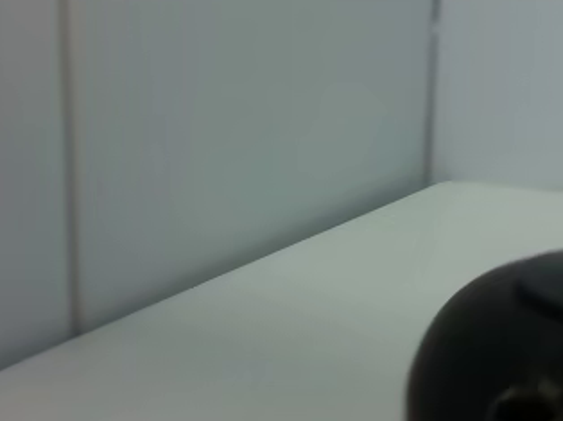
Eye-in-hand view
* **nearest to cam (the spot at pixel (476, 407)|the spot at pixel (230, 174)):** the spot at pixel (476, 407)
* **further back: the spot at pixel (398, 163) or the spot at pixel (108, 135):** the spot at pixel (398, 163)
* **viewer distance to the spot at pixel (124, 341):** 52.0 cm
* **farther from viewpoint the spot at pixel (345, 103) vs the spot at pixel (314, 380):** the spot at pixel (345, 103)
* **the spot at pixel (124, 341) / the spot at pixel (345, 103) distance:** 25.8 cm
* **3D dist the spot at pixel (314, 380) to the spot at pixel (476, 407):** 17.6 cm
